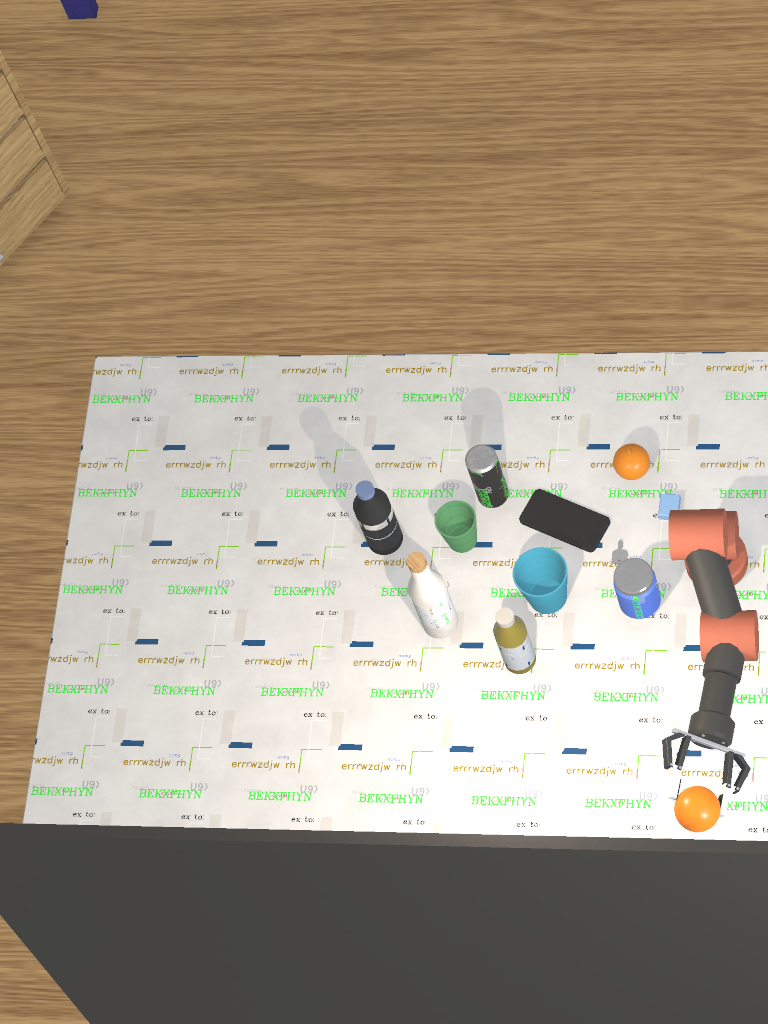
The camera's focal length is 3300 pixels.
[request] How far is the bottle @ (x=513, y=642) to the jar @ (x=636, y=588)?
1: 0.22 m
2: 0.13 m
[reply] 1
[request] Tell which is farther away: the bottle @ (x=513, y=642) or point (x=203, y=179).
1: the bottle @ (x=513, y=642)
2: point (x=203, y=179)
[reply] 2
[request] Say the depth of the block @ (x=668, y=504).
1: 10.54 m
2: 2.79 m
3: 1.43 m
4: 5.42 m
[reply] 4
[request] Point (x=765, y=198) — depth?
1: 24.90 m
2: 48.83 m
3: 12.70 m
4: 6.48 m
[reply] 4
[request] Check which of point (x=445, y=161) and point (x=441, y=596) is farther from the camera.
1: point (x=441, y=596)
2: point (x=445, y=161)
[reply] 2
